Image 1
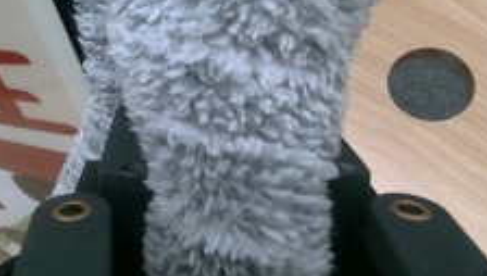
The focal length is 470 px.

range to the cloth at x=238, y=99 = 7.1 centimeters
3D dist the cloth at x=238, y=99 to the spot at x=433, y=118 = 26.2 centimeters
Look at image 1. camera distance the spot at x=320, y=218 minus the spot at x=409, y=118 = -23.0 centimeters
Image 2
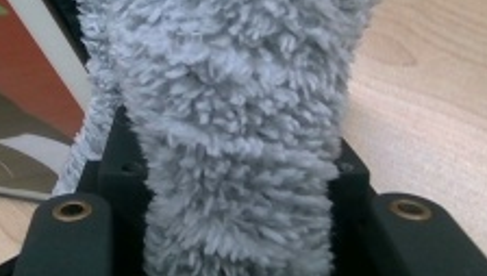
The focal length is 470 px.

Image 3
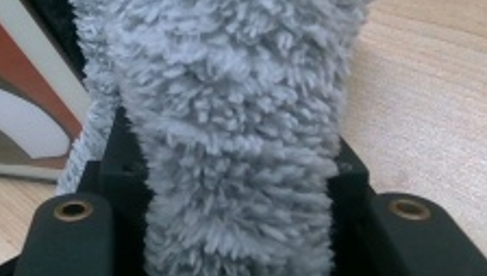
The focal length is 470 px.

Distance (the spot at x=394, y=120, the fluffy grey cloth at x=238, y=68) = 9.6 centimeters
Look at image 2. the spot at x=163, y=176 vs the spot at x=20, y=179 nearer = the spot at x=163, y=176
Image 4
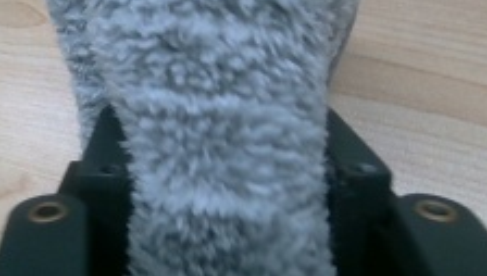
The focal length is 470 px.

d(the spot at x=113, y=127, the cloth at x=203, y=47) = 3.1 centimeters
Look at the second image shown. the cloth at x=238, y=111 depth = 7.0 centimeters
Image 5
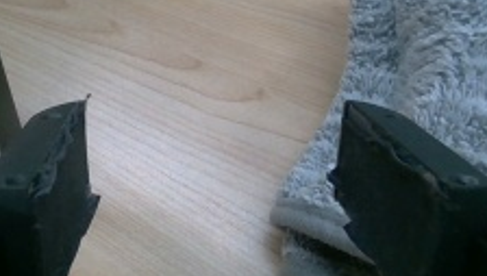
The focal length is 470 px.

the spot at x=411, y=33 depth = 16.6 centimeters
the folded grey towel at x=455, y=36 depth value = 14.5 centimeters
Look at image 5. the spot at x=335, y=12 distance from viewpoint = 23.5 centimeters
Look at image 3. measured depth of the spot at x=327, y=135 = 7.6 centimeters
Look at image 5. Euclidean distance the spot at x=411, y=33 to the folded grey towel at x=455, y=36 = 2.2 centimeters
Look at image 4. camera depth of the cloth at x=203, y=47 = 6.8 centimeters
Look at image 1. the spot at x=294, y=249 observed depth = 7.6 centimeters
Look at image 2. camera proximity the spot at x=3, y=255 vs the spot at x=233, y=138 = the spot at x=233, y=138
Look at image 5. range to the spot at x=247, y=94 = 21.4 centimeters
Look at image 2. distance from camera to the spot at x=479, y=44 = 18.6 centimeters
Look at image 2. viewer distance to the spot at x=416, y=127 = 18.4 centimeters
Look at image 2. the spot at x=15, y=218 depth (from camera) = 20.5 centimeters
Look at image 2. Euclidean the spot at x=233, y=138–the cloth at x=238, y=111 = 0.4 centimeters
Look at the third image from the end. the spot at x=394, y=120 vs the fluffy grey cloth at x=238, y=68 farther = the spot at x=394, y=120
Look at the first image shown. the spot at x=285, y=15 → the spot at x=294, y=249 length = 3.6 centimeters
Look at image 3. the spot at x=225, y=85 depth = 6.8 centimeters
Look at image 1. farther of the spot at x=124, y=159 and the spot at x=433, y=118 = the spot at x=433, y=118
